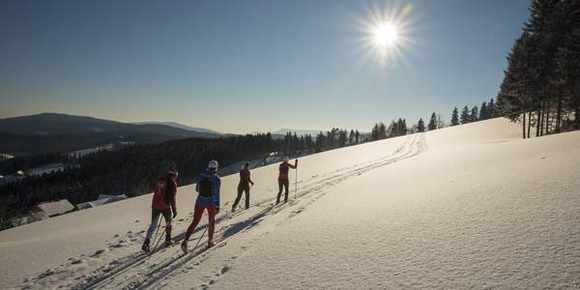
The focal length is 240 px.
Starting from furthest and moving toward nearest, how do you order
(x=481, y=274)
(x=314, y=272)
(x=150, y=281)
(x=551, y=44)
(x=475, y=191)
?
(x=551, y=44), (x=475, y=191), (x=150, y=281), (x=314, y=272), (x=481, y=274)

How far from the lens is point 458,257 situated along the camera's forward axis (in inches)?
148

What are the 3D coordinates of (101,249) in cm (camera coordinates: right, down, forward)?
(-579, 323, 747)

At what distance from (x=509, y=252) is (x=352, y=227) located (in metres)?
2.94

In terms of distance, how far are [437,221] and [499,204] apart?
1.57 meters

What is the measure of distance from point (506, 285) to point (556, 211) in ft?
9.38

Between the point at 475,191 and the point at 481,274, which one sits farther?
the point at 475,191

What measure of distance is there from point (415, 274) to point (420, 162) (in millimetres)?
14919

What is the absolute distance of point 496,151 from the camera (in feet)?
47.5

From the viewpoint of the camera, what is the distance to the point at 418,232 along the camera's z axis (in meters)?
4.95

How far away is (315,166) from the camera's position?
27.7 meters

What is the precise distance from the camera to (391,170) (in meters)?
15.8

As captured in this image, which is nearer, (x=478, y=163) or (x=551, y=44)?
(x=478, y=163)

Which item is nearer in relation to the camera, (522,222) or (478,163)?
(522,222)

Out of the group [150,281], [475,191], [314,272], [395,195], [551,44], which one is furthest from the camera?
[551,44]

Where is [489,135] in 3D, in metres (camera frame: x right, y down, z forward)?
(29.09, -1.34, 35.38)

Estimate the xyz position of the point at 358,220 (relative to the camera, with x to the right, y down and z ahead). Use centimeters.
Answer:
(179, 199, 638)

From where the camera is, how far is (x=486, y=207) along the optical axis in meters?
5.48

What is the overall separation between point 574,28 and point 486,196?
28.1 metres

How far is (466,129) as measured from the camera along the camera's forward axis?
48.8 m

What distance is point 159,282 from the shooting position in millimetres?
5000

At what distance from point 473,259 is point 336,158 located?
29.7m

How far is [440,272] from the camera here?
351cm
